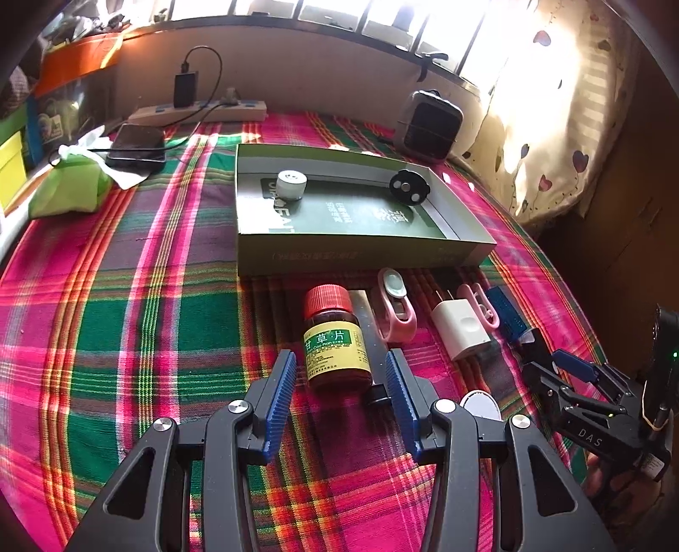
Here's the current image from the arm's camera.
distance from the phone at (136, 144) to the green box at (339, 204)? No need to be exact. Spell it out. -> Twenty-seven centimetres
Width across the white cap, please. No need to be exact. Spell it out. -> Three centimetres
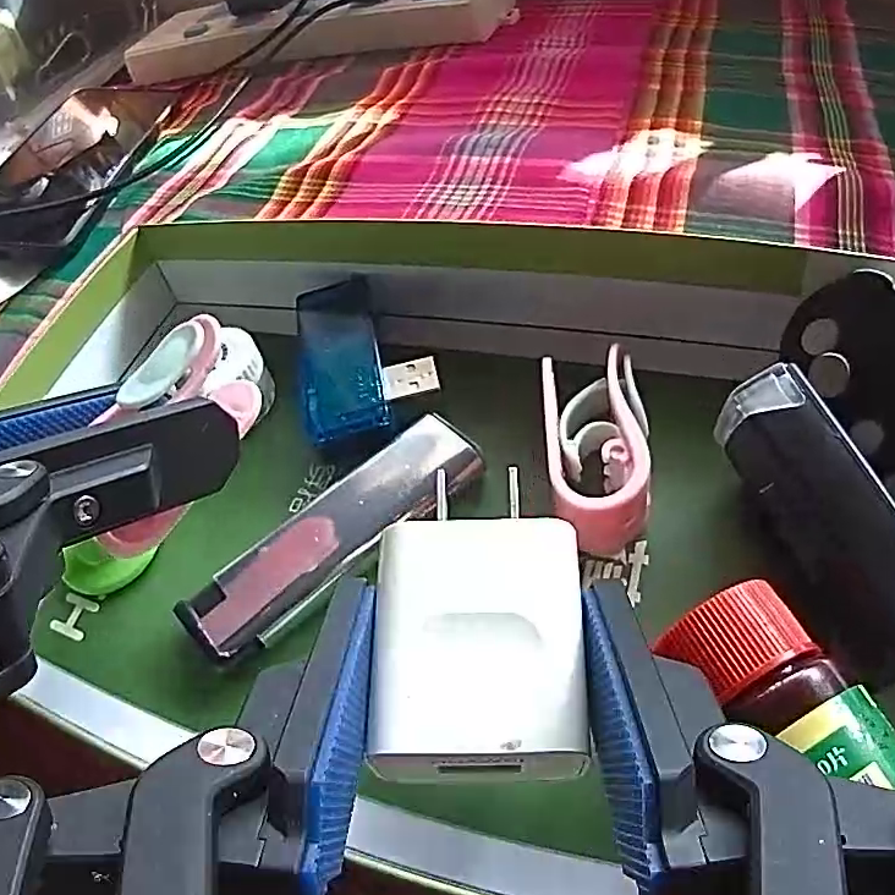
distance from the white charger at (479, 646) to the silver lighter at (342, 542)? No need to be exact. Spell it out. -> Six centimetres
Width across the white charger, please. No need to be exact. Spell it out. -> Three centimetres
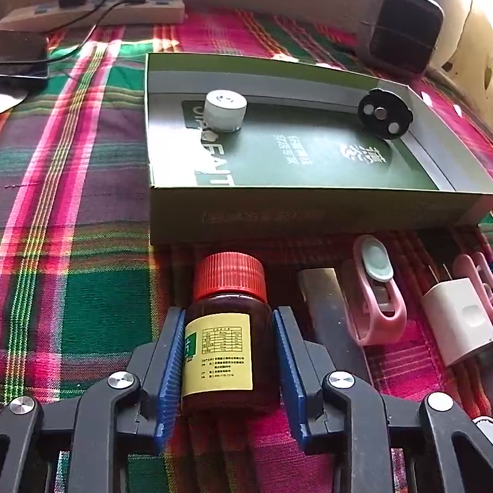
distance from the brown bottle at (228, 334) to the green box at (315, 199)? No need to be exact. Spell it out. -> Eight centimetres
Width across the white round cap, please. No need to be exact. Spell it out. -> Three centimetres
